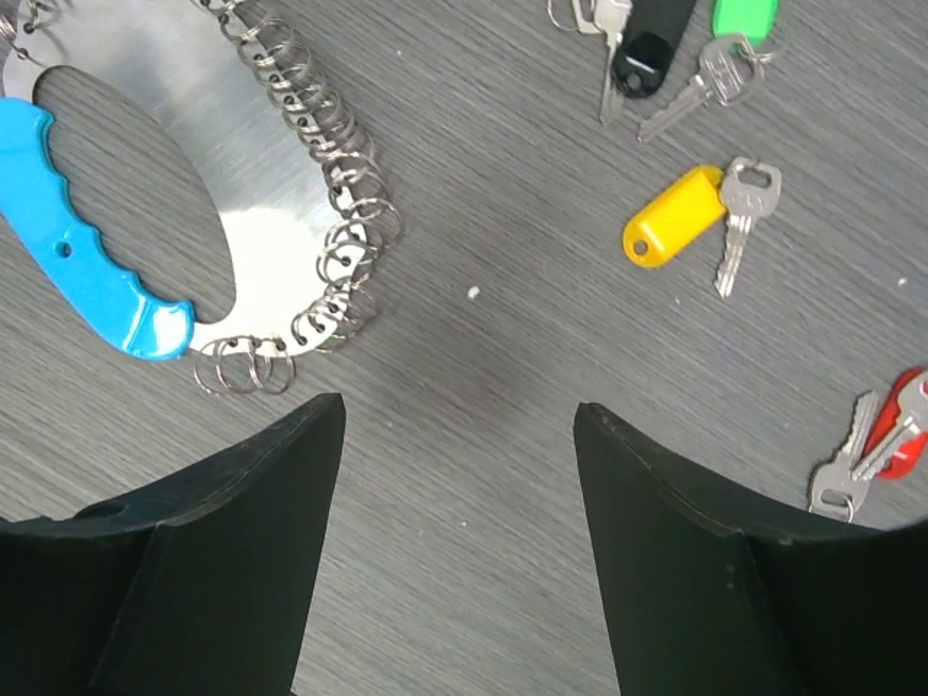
For a robot that picked up the red-tagged key at (904, 463), which way would it carry it to reach the yellow-tagged key at (688, 209), left or right in the frame?
[a] left
[b] right

[a] left

Going by the image alone, is the green-tagged key at (756, 21) on the right or the left of the red-tagged key at (904, 463)?
[a] left
[b] right

[a] left

To place the yellow-tagged key at (688, 209) at the red-tagged key at (904, 463), would a person move it down or up in the picture?
[a] down
[b] up

[a] down

Where is the yellow-tagged key at (688, 209) vertically in the frame compared to the green-tagged key at (756, 21), up or down?
[a] down
[b] up

[a] down

Would you say the yellow-tagged key at (688, 209) is narrower than 0.9cm?
[a] No
[b] Yes

[a] No

